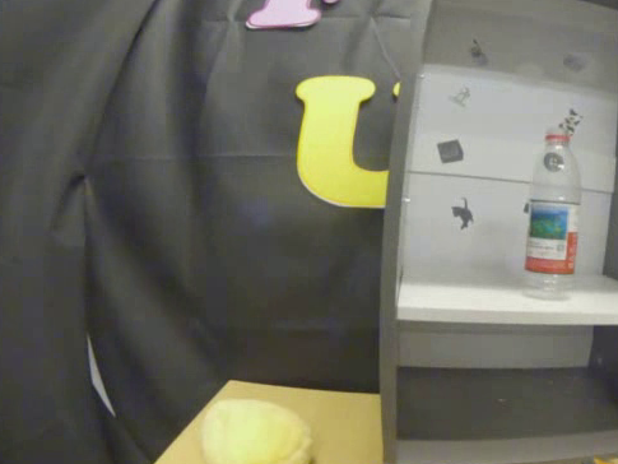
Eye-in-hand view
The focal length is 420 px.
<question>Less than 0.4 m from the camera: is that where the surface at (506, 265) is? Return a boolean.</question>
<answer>false</answer>
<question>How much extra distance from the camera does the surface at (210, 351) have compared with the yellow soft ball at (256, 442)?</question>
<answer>The offset in depth of the surface at (210, 351) relative to the yellow soft ball at (256, 442) is 0.416 m.</answer>
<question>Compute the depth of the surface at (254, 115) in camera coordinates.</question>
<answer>The surface at (254, 115) is at a depth of 0.893 m.</answer>
